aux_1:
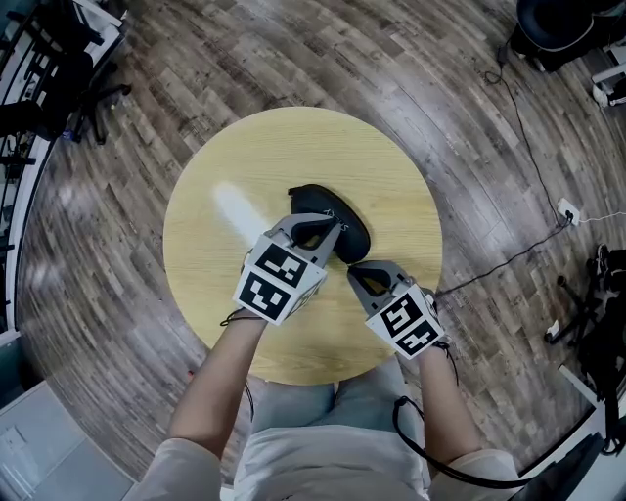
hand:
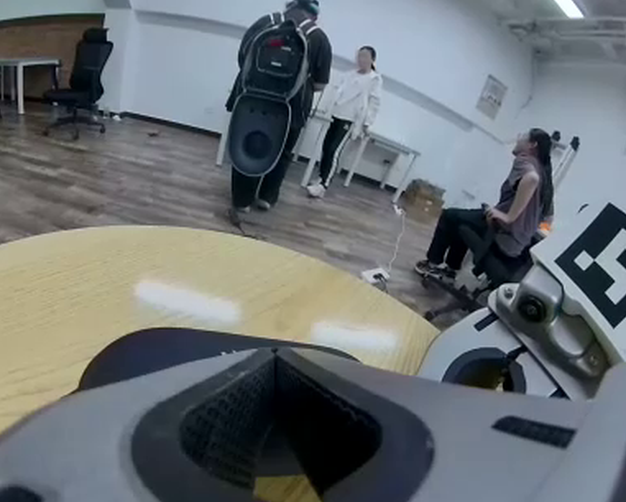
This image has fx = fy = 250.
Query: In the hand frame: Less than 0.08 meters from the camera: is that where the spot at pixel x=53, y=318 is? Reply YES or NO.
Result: NO
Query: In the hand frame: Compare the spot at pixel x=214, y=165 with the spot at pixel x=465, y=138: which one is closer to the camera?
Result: Pretty sure it's the spot at pixel x=214, y=165.
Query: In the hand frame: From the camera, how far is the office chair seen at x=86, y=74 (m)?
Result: The depth is 1.51 meters.
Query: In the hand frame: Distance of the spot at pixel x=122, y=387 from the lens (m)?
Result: Roughly 0.06 meters.
